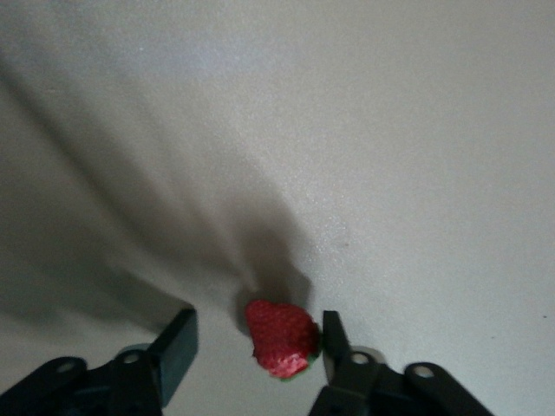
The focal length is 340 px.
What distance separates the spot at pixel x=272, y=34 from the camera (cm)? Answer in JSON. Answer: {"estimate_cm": 12.0}
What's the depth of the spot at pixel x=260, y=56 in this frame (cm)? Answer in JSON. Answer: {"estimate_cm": 12.2}
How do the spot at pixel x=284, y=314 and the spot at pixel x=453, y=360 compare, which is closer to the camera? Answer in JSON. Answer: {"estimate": "spot at pixel x=284, y=314"}
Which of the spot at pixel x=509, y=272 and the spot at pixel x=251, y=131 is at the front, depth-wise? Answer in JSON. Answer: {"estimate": "spot at pixel x=251, y=131"}
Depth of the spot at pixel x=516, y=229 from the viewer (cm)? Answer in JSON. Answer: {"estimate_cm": 18.1}
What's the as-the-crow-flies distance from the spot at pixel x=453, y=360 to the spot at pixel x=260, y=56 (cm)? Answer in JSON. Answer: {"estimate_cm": 20.1}
